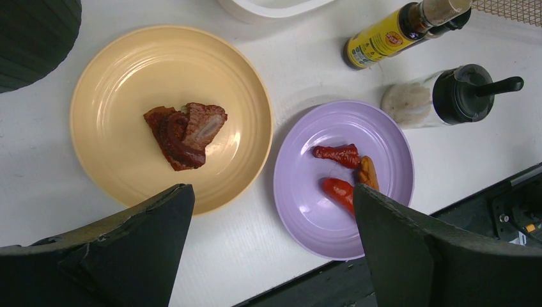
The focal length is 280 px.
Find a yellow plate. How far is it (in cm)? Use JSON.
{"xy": [170, 66], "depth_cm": 30.1}
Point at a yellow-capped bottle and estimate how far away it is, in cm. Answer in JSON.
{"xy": [401, 29], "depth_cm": 27.0}
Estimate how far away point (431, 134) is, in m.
0.41
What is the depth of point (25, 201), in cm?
27.2
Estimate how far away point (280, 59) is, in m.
0.34
